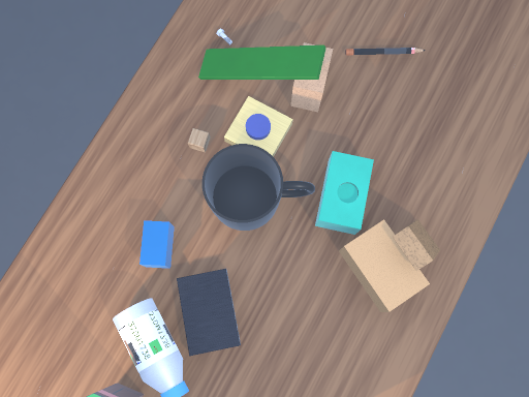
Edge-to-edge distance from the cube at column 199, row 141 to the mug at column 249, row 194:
3.4 centimetres
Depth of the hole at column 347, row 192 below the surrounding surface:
0.6 centimetres
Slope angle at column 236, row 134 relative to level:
1 degree
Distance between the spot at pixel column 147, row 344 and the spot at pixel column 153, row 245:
11.3 centimetres
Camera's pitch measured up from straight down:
12 degrees
